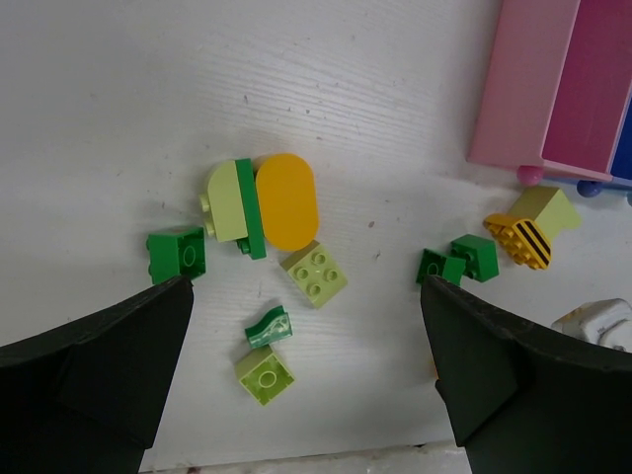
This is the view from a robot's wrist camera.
Query: Someone sees this photo reflected in a mirror. Which half, left or right, should they look at to find the pale yellow-green lego at [220, 199]?
Result: right
Query: If the gripper pushed the pale yellow-green lego at [220, 199] sideways away from itself, which way would the pale yellow-green lego at [220, 199] slide, left or right, from the camera's view?
Result: left
